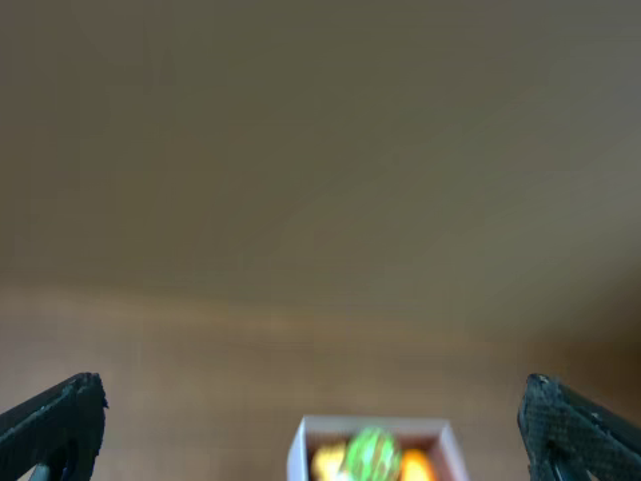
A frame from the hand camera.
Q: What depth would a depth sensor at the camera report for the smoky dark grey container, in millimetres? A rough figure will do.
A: no smoky dark grey container in this image
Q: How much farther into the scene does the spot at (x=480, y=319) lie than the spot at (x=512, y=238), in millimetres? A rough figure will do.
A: 122 millimetres
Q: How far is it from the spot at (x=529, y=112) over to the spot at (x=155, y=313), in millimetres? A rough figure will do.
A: 627 millimetres
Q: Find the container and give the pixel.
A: (x=303, y=452)
